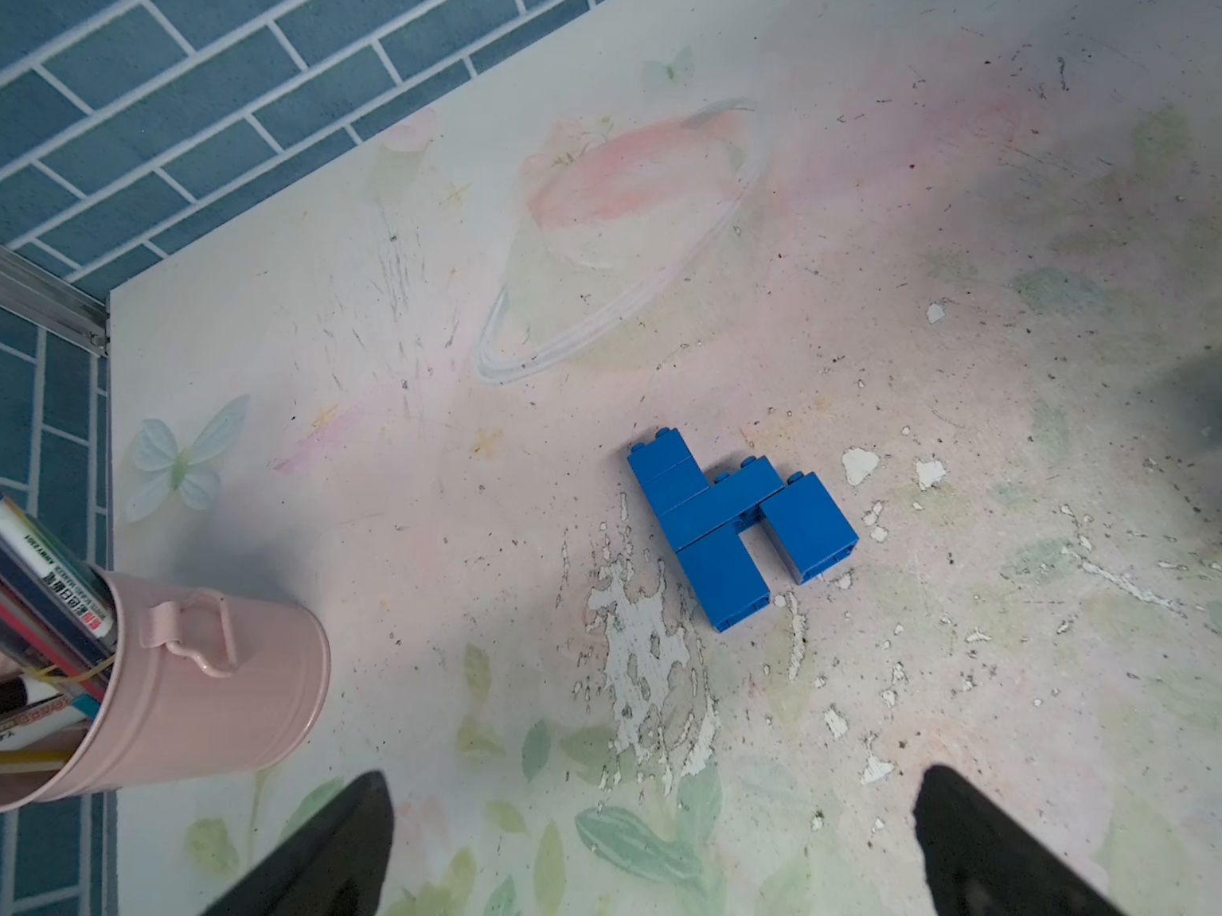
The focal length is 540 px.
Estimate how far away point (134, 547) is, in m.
0.39
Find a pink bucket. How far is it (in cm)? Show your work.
Location: (222, 662)
Opposite edges: (114, 574), (148, 783)
Span in the image = sqrt((148 - 114)**2 + (783 - 574)**2) = 212 px
Physical span ~ 9.2 cm
Distance = focal length * physical span / span in the image = 540 * 9.2 / 212 = 23.4 cm
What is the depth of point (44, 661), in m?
0.23
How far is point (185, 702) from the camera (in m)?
0.24
